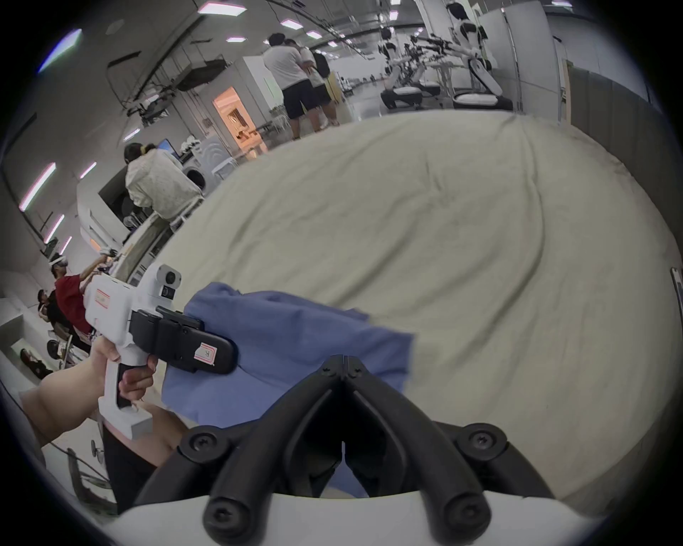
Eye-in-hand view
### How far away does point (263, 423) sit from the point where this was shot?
About 5.8 centimetres.

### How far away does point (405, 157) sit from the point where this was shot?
About 39.1 centimetres.

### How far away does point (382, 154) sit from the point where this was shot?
About 43.4 centimetres.

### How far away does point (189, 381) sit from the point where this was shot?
About 15.1 centimetres.

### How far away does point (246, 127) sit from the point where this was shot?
About 566.6 centimetres.

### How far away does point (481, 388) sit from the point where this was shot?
About 12.1 centimetres.

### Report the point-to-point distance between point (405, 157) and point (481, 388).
About 44.4 centimetres.

